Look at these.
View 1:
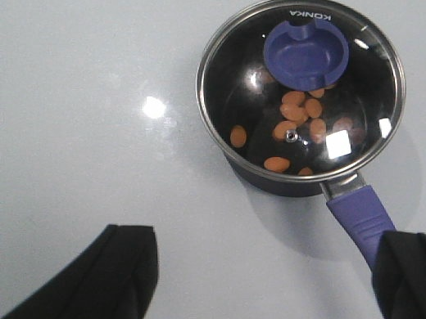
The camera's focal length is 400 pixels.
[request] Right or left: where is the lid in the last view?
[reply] Right
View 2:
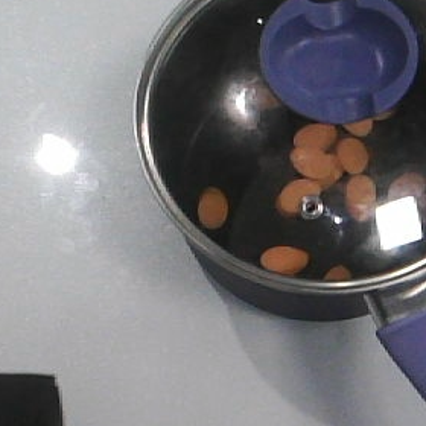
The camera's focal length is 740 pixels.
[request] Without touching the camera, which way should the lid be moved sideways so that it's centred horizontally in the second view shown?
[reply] Left
